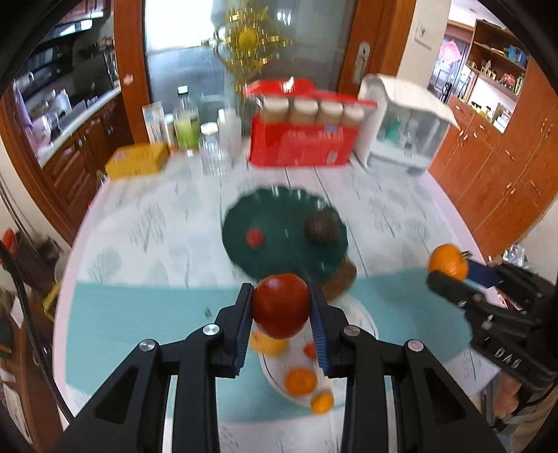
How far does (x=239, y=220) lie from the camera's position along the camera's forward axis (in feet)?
1.371

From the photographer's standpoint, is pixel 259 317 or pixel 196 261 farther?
pixel 196 261

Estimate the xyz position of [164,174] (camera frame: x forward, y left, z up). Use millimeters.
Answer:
(504, 306, 166)

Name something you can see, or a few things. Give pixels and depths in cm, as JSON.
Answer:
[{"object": "table", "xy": [146, 223], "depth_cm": 40.8}]

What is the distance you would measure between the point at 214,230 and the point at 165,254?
0.111 m

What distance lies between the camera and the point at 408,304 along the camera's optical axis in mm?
359

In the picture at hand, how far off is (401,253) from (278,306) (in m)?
0.433

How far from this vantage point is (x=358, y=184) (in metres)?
0.551

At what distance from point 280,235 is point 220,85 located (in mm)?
499

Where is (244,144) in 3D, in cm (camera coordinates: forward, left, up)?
(61.4, 10.2, 28.4)

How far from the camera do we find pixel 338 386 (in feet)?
0.877

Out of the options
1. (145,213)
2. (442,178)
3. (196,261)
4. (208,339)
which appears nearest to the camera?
(208,339)

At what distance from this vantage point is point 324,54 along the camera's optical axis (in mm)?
460

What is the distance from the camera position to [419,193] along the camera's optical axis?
573 millimetres

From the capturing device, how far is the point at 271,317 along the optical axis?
0.100 metres

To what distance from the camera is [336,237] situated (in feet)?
1.283

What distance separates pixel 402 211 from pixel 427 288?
8.81 inches

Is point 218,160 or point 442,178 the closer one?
point 218,160
